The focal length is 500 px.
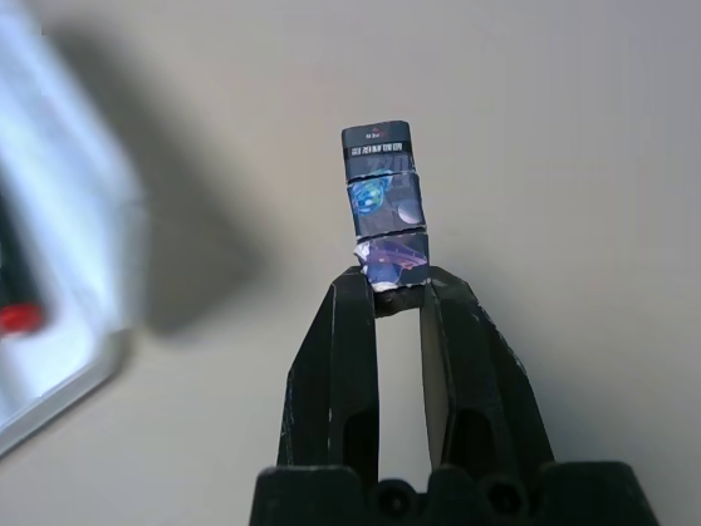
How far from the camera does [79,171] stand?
0.758 feet

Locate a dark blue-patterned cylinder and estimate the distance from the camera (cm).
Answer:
(383,206), 11.8 cm

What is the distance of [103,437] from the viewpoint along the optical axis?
19.7cm

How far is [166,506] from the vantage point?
0.188 meters

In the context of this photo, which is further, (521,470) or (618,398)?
(618,398)

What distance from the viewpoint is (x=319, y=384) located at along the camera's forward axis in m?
0.086

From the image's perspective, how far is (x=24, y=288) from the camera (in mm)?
207

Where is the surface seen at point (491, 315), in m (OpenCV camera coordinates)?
(0.060, 0.022, 0.208)

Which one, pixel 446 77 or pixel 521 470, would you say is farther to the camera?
pixel 446 77

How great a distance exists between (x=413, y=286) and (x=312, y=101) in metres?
0.166

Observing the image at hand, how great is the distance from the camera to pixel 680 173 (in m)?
0.225

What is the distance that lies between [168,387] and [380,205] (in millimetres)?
134

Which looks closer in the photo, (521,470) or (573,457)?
(521,470)

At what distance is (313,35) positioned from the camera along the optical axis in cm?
26.6

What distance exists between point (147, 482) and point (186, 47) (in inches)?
8.65

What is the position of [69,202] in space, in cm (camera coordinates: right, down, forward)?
(-13.1, -2.8, 23.1)

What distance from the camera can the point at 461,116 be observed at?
0.242 m

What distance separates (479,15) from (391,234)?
206mm
